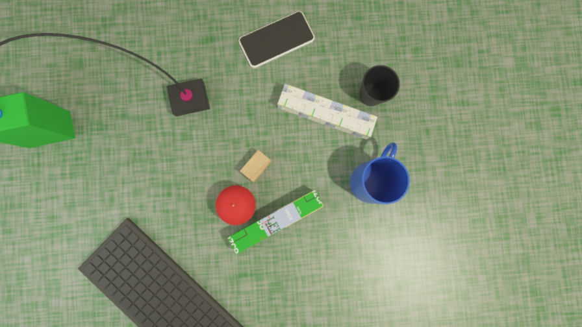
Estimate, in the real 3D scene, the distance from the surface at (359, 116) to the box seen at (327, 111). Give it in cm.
6.4 centimetres

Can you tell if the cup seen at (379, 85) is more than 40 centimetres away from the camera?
Yes

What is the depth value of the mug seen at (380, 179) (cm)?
77.4 centimetres

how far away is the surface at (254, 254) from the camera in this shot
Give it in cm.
75.5 centimetres

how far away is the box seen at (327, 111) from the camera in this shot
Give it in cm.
74.8 centimetres

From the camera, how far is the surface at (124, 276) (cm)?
72.6 centimetres

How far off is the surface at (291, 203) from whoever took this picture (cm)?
72.4 centimetres

